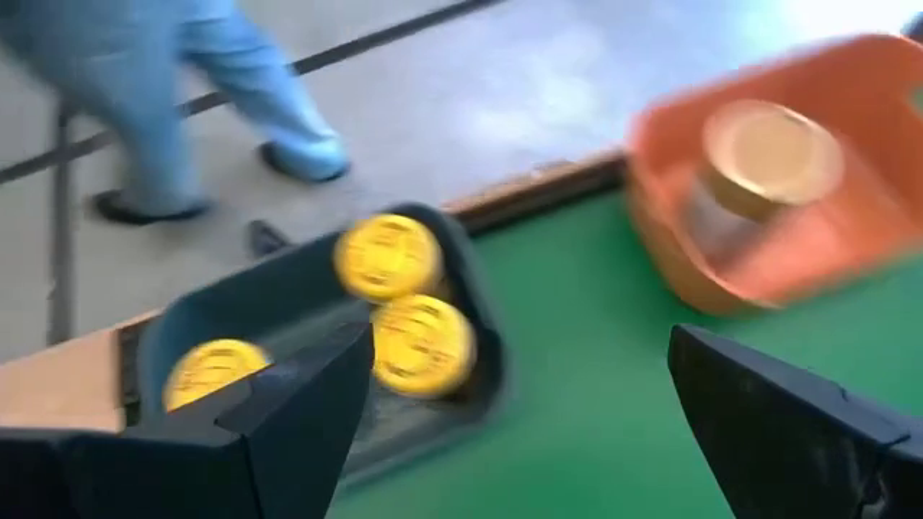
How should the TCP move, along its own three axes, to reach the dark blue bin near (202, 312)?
0.182 m left, then 0.077 m down, then 0.176 m forward.
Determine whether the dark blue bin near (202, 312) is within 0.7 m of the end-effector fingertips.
Yes.
